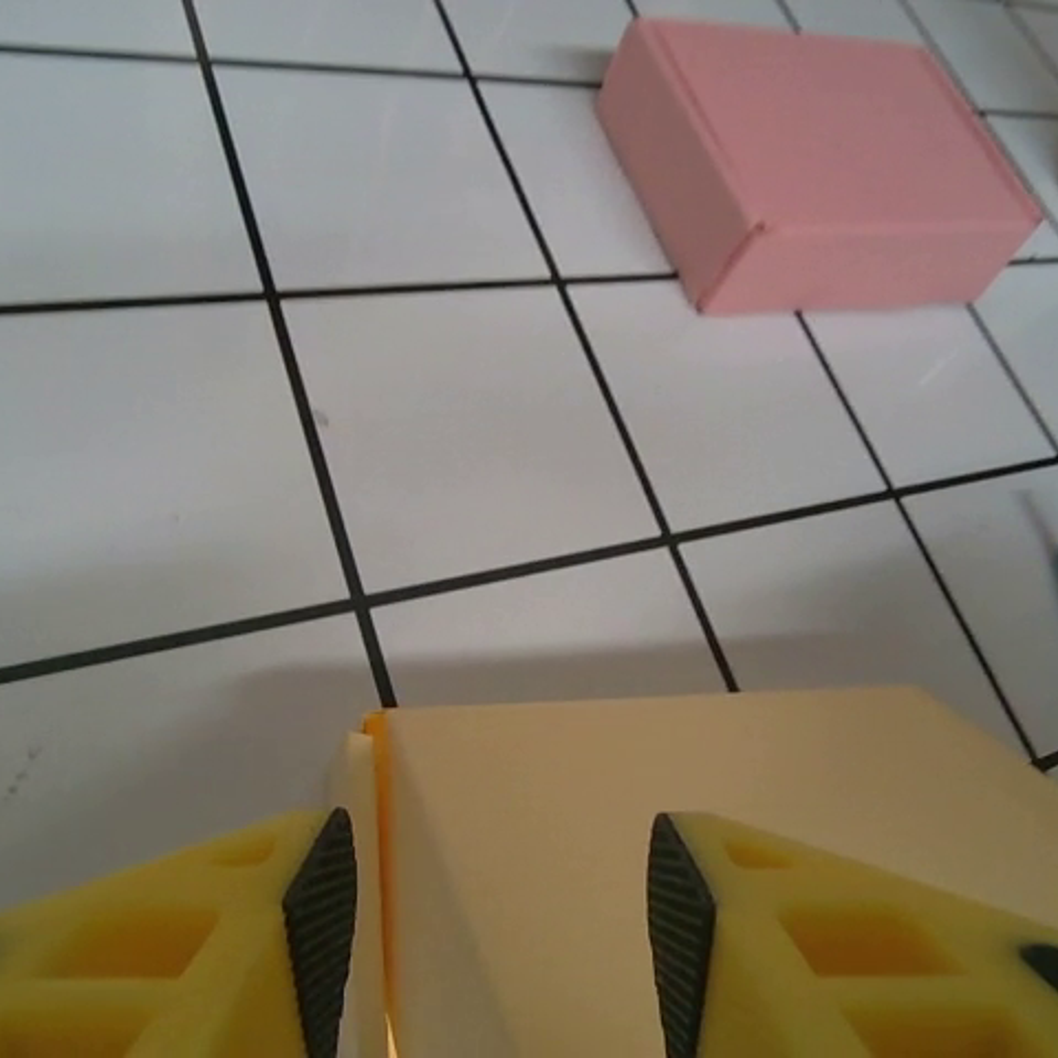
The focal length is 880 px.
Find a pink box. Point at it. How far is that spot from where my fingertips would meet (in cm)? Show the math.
Where the fingertips would meet: pixel (502, 851), depth ≈ 9.4 cm
Pink box: pixel (810, 170), depth ≈ 30.7 cm
Ahead = object depth − fingertip depth = 30.7 − 9.4 = 21.3 cm
Right of the fingertips ≈ 11.2 cm
Down from the fingertips ≈ -16.3 cm
Straight-line distance = √(ahead² + right² + down²) = √(21.3² + 11.2² + (-16.3)²) = 29.1 cm
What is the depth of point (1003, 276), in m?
0.397
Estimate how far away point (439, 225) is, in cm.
29.5
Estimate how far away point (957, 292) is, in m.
0.363
